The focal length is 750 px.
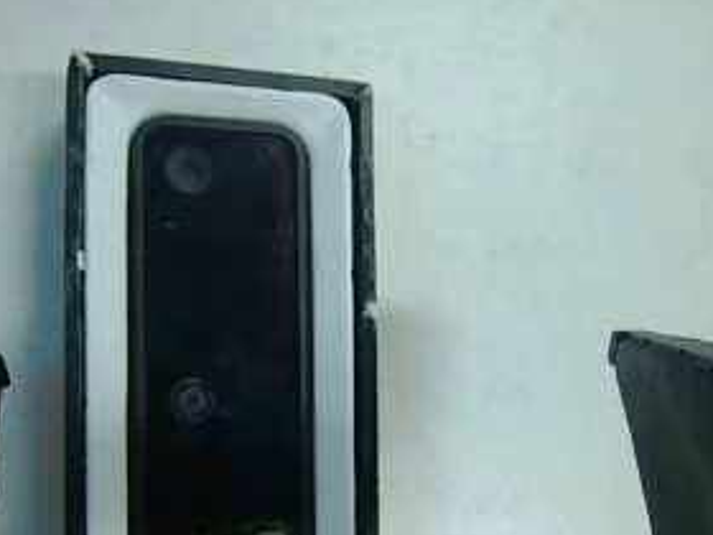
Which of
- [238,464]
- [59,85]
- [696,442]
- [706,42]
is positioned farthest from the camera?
[706,42]

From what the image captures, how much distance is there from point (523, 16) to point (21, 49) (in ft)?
0.386

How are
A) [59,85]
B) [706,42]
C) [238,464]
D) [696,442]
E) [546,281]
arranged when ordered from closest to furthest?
[696,442]
[238,464]
[59,85]
[546,281]
[706,42]

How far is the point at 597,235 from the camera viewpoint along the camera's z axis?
198 mm

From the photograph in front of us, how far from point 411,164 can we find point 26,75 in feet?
0.279

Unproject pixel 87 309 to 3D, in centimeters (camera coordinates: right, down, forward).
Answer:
(-4.7, 0.7, 13.0)

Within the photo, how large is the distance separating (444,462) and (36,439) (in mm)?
90

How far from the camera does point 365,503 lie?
14.1cm

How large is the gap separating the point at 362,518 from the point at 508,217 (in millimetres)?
85

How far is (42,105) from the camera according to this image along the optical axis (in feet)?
0.511

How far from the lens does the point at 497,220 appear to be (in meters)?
0.189

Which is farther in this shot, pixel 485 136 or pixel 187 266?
pixel 485 136

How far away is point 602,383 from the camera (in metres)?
0.192

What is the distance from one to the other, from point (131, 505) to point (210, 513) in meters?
0.014

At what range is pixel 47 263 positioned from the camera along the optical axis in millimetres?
150

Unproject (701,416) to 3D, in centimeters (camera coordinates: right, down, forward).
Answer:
(4.2, 1.8, 9.5)

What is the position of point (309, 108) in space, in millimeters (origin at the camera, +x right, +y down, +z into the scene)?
(-9, -30, 150)

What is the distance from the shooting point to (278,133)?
5.76 inches

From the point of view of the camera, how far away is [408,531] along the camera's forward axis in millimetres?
167

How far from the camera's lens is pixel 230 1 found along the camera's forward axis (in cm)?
17.5

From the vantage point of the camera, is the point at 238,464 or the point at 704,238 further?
the point at 704,238

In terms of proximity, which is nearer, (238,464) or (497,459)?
(238,464)

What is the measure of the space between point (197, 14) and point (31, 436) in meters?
0.096
